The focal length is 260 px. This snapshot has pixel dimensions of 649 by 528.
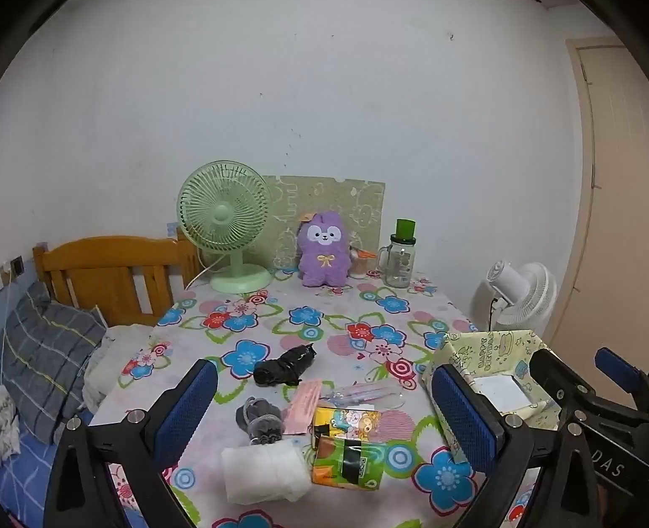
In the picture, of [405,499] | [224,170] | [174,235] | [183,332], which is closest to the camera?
[405,499]

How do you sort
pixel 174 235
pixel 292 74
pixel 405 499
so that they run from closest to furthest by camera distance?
pixel 405 499
pixel 292 74
pixel 174 235

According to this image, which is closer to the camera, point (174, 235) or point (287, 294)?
point (287, 294)

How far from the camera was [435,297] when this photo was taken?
0.67m

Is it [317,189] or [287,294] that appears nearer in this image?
[287,294]

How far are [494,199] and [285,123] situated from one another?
2.513ft

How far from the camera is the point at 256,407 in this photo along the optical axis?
0.876ft

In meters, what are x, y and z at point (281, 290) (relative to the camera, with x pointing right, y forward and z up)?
(-0.110, 0.658, -0.068)

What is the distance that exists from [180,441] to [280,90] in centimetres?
81.6

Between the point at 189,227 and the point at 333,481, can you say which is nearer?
the point at 333,481

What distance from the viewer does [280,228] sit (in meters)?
0.78

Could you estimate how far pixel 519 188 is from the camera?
2.560 ft

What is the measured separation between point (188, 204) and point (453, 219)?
0.80 metres

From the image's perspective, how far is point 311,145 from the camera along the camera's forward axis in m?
0.70

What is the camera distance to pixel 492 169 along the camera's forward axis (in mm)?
755

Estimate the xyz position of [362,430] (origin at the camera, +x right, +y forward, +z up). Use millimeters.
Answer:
(43, 244, -185)

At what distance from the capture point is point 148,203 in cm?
69.1

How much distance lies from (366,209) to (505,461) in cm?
77.7

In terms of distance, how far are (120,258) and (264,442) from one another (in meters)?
0.83

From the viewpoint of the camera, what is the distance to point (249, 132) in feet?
2.19

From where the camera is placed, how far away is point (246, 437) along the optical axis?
25.3 cm

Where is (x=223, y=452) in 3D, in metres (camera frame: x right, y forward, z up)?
(-0.114, 0.217, -0.208)

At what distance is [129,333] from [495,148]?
132.0 centimetres
